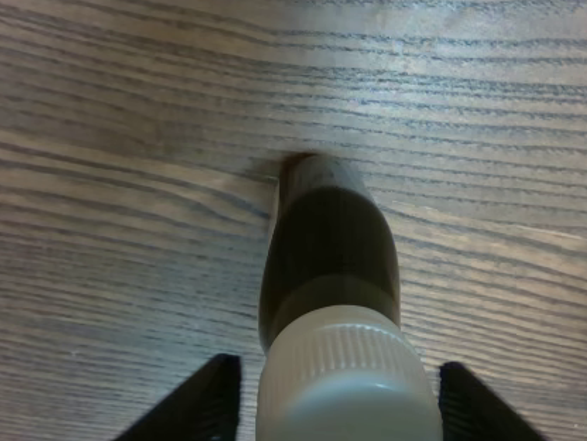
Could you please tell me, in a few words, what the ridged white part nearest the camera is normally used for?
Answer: Closing a bottle
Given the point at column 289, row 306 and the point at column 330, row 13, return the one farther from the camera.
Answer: point at column 330, row 13
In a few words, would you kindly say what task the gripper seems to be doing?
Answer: Gripping or reaching for a bottle
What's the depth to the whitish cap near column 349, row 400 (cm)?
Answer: 6.7
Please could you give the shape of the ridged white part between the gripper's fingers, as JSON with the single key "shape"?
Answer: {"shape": "cylindrical"}
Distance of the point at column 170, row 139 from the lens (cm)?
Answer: 16.5
